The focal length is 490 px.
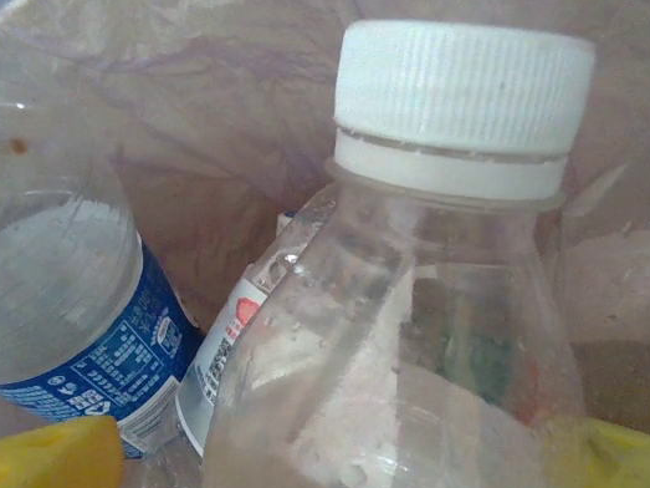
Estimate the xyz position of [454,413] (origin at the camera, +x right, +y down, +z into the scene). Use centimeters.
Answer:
(1.9, 2.5, 7.2)

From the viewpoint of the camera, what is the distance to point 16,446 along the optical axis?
7.6 cm

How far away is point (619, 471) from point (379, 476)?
0.117 feet

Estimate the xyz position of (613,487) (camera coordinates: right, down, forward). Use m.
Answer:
(0.043, 0.036, 0.070)

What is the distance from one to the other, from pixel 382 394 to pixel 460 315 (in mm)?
18

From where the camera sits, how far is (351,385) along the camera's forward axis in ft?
0.245

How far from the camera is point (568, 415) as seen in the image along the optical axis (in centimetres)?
8.1

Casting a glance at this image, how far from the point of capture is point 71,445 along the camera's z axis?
0.077 m

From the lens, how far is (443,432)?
0.230 feet

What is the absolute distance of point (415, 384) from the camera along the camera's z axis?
73mm

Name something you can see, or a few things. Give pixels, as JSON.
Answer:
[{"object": "clear white-capped bottle", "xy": [425, 329]}, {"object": "blue-labelled bottle", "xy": [65, 329]}]

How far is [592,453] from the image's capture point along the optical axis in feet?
0.253

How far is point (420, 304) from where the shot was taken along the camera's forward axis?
7.8cm

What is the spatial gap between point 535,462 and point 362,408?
0.093 ft
